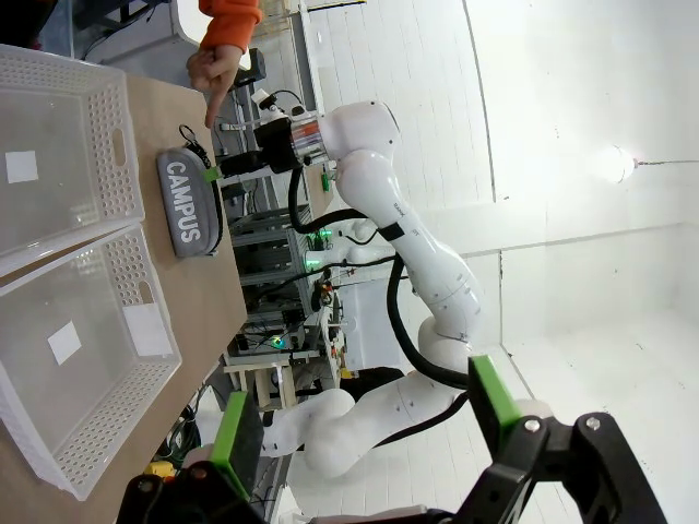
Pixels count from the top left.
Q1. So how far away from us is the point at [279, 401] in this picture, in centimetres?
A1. 310.7

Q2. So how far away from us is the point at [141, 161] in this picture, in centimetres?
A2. 59.7

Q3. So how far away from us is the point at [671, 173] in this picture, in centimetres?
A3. 345.7

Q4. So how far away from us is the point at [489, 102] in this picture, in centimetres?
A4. 364.7

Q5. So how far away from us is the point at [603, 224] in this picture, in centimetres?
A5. 382.1

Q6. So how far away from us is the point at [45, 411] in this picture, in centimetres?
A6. 32.3

